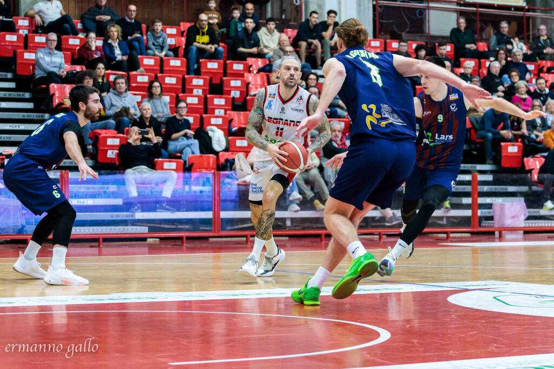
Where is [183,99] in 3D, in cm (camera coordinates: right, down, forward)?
(-192, -175, 1505)

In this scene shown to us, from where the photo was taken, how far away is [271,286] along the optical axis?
6355 mm

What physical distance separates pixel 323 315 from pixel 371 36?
60.2 feet

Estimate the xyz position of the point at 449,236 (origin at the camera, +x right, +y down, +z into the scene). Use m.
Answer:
(3.38, 1.03, 14.30)

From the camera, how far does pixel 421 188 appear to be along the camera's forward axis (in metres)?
7.71

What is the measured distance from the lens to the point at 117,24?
1719 cm

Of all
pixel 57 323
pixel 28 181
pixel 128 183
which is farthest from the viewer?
pixel 128 183

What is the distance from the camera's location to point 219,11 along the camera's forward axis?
21.2 metres

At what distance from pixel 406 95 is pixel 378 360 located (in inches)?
92.7

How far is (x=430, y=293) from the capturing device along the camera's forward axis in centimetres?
569

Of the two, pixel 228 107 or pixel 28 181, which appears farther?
pixel 228 107

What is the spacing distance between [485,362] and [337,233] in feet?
6.24

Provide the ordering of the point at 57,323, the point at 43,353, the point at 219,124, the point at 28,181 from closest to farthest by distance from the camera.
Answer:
1. the point at 43,353
2. the point at 57,323
3. the point at 28,181
4. the point at 219,124

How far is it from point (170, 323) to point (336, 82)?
190 cm

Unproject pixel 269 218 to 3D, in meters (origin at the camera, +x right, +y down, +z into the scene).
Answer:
(-0.07, 0.34, 7.30)

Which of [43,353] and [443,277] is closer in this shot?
[43,353]

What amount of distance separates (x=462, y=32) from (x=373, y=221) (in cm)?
1010

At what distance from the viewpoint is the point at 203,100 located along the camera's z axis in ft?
54.0

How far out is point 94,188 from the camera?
12156 millimetres

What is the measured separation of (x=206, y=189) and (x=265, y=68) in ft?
18.5

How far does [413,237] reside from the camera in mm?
6883

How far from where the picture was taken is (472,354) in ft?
11.0
